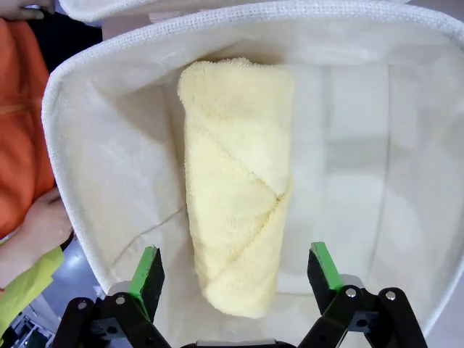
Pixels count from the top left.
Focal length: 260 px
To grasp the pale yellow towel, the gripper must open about 8.1 cm.
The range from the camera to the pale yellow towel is 17.3 cm.
